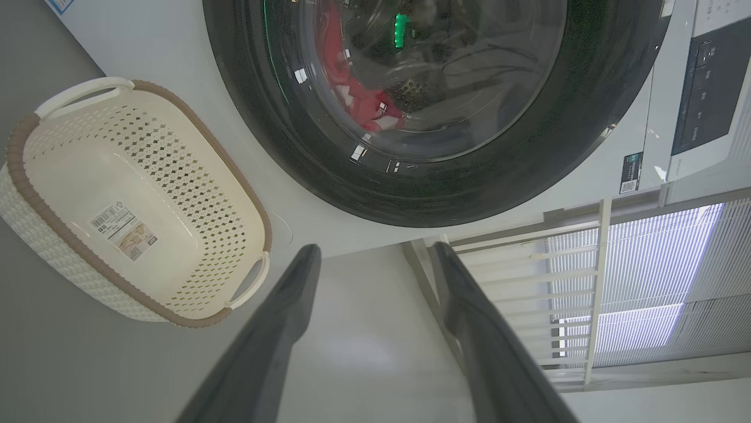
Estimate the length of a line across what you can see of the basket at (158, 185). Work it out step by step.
Physical size ~ 25.9 cm
Opposite edges: (66, 278), (210, 134)
Size in the image = sqrt((210 - 66)**2 + (278 - 134)**2) = 204 px
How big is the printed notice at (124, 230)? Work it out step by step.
Physical size ~ 8.2 cm
Opposite edges: (102, 209), (145, 250)
Size in the image = sqrt((145 - 102)**2 + (250 - 209)**2) = 59 px
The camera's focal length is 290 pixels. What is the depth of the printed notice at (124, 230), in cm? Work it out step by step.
Distance = focal length * physical size / size in the image = 290 * 8.2 / 59 = 40.3 cm
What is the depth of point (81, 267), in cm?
28.9
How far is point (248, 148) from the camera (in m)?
0.463
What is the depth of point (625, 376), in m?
2.404
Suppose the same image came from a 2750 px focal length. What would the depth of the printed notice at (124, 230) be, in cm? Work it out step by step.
Distance = focal length * physical size / size in the image = 2750 * 8.2 / 59 = 382.2 cm
